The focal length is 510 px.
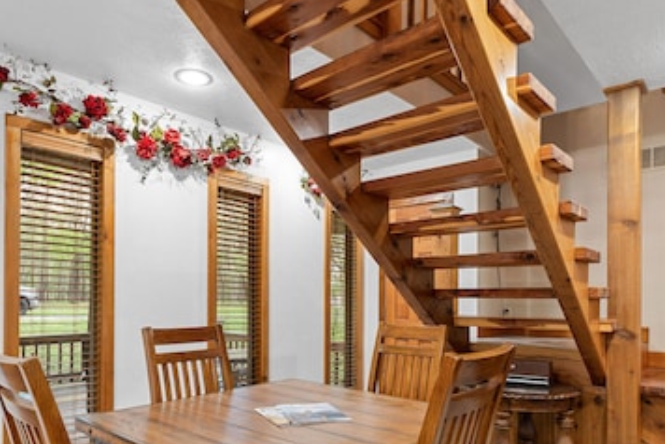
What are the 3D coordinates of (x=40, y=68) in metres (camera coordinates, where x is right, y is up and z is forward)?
(-1.56, 0.80, 2.83)

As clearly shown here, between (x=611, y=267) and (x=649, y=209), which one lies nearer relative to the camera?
(x=611, y=267)

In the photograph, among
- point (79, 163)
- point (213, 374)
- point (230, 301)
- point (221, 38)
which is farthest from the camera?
point (230, 301)

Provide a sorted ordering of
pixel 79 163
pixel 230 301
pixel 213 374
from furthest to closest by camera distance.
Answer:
pixel 230 301 > pixel 79 163 > pixel 213 374

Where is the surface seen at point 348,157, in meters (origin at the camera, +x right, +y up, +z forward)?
(0.08, 0.31, 2.63)

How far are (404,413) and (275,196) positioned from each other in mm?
2455

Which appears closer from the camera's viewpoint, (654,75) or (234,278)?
(654,75)

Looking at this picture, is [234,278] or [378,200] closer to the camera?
[378,200]

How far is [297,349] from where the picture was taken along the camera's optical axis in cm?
406

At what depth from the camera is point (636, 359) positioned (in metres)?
2.77

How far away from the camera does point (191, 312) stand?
3341 millimetres

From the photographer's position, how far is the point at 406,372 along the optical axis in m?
2.42

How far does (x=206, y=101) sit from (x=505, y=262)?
205 centimetres

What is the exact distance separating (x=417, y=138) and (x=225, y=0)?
3.06 feet

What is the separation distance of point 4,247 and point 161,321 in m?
0.97

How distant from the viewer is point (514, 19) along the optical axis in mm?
1839

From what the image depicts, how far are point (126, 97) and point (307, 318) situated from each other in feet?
6.91

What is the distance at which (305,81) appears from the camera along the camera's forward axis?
7.27 feet

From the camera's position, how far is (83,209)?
9.68 ft

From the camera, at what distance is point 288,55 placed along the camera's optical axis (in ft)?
7.46

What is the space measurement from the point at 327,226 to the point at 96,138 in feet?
6.56

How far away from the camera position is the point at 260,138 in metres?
3.97

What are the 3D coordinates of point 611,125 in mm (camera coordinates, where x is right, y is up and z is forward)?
(1538, 509, 2927)
